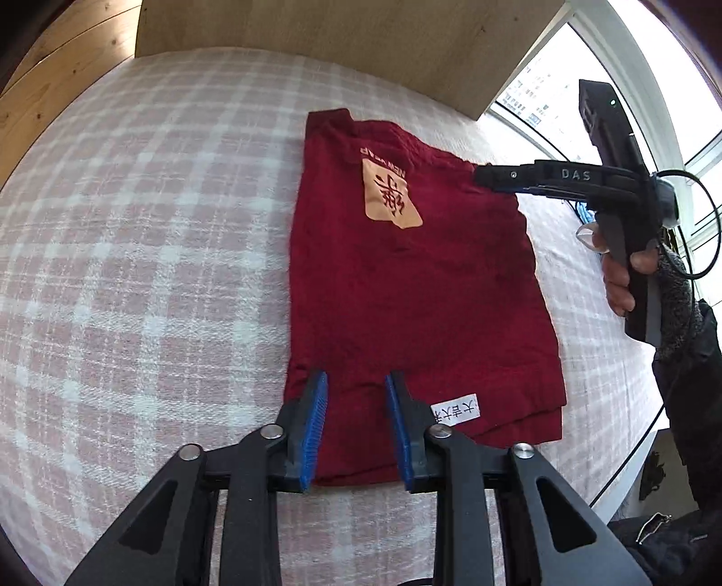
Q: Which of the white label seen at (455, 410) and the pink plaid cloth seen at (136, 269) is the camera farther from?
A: Between the white label seen at (455, 410) and the pink plaid cloth seen at (136, 269), the more distant from the lens is the white label.
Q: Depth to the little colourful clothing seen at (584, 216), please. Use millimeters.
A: The range from the camera to the little colourful clothing seen at (584, 216) is 398 mm.
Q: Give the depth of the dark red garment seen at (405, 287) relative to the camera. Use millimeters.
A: The dark red garment seen at (405, 287) is at a depth of 149 mm.
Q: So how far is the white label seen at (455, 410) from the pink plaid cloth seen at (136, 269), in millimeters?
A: The Euclidean distance from the white label seen at (455, 410) to the pink plaid cloth seen at (136, 269) measures 180 mm.
